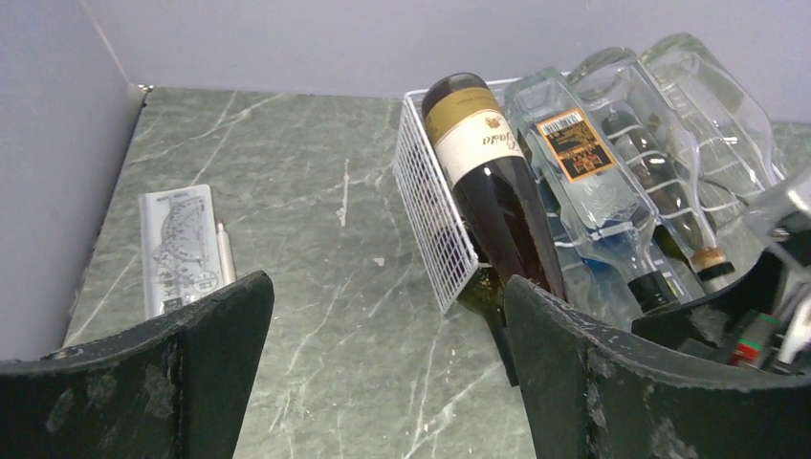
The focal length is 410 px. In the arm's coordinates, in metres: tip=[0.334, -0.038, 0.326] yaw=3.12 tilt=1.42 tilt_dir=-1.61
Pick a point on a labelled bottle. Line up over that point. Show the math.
Labelled bottle: at (482, 162)
Where the gripper would land: (360, 405)
Error right in the picture ≈ 0.090 m
Error up in the picture ≈ 0.177 m
Picture right, in the arm's axes = (cos(yaw), sin(yaw)) = (cos(3.12), sin(3.12)) = (-1.000, 0.022)
Picture up, in the arm's axes = (-sin(yaw), cos(yaw)) = (-0.022, -1.000)
Move = error right × picture right + error up × picture up = 0.090 × (-1.000, 0.022) + 0.177 × (-0.022, -1.000) = (-0.094, -0.175) m
Goal = tip + move = (0.334, -0.038) + (-0.094, -0.175) = (0.240, -0.213) m
Distance to move = √((-0.094)² + (-0.175)²) = 0.199 m
Lined up before the move (within 0.02 m)? 0.199 ≥ 0.02, so no
